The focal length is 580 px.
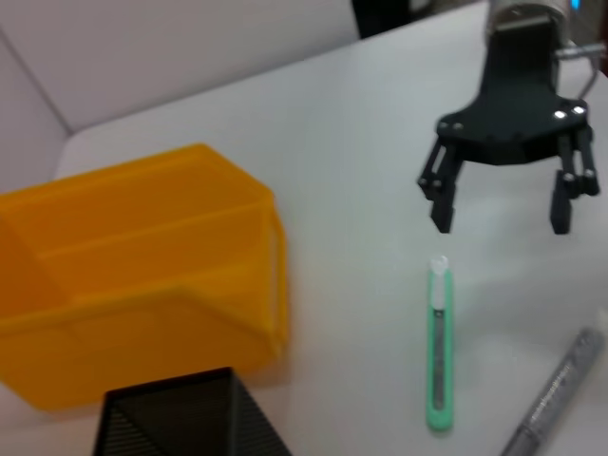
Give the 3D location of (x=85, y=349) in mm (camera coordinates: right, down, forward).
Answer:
(-135, 76, 373)

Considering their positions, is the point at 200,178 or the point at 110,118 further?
the point at 110,118

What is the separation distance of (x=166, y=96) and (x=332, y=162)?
11.52 inches

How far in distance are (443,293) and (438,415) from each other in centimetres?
8.8

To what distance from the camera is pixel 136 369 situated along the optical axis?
39.6cm

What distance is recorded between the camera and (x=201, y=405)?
302mm

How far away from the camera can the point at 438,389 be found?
1.177ft

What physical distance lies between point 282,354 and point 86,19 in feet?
1.54

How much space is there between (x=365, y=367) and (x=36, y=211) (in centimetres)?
27.2

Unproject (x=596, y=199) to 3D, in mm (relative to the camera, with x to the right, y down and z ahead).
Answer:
(222, -23, 434)

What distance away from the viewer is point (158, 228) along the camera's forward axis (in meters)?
0.46

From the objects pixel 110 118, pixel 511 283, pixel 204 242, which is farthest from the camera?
pixel 110 118

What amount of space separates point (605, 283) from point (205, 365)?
0.887 ft

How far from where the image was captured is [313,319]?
43.2 centimetres

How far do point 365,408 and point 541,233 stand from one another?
0.606 feet

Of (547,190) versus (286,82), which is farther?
(286,82)

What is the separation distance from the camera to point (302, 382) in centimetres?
39.8

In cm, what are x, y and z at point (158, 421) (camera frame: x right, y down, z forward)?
(-7.5, 10.3, 31.3)

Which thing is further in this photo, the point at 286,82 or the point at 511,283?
the point at 286,82

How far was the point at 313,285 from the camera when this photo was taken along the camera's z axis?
1.494 ft

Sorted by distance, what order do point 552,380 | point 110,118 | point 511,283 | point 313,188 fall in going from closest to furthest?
point 552,380
point 511,283
point 313,188
point 110,118

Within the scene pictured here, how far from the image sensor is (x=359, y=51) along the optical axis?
2.235 ft

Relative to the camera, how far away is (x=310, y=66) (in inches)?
27.17
